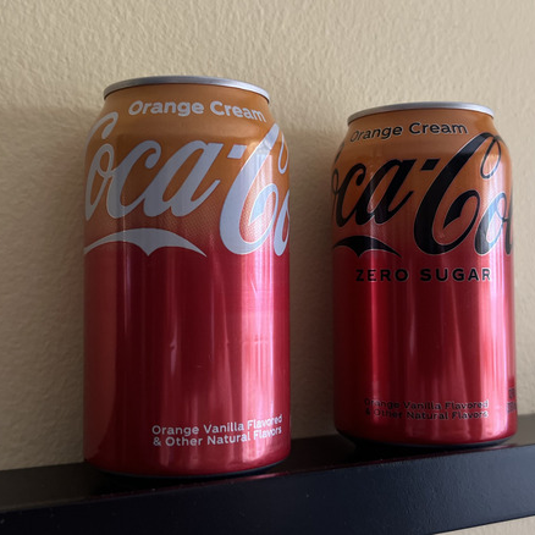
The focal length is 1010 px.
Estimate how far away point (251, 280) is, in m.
0.324
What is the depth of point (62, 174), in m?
0.349
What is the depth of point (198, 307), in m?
0.315
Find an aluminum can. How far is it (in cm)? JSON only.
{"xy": [183, 279], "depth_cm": 31.5}
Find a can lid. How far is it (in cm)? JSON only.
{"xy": [186, 81], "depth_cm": 32.6}
